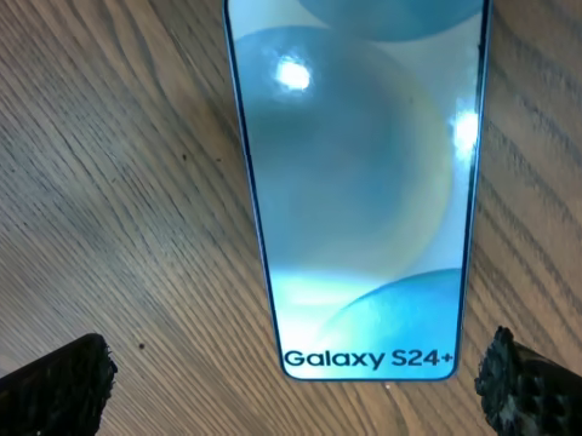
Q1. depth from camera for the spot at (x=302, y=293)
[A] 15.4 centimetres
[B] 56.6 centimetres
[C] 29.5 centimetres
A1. A

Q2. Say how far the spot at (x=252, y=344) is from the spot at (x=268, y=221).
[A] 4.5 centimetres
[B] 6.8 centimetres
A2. B

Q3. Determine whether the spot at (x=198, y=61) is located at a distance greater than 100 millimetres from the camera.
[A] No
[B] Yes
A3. B

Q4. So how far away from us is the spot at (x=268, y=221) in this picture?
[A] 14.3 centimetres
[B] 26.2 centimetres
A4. A

